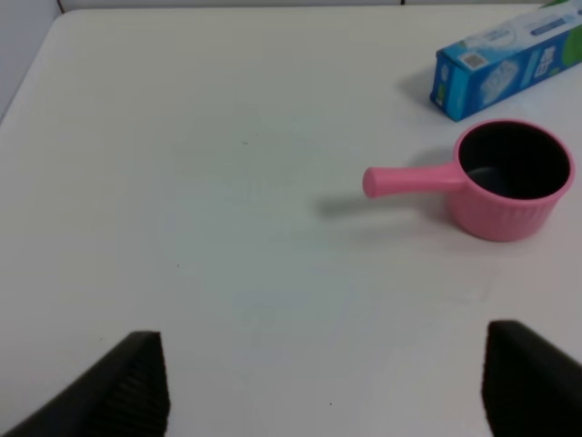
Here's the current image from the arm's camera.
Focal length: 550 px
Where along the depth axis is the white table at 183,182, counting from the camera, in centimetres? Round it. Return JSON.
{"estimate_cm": 49}
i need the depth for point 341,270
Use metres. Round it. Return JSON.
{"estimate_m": 0.43}
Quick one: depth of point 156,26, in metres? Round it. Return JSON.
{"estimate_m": 0.63}
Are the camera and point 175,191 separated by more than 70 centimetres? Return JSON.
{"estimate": false}
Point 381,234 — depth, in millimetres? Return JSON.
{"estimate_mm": 450}
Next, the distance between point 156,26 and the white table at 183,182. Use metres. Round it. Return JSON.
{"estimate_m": 0.25}
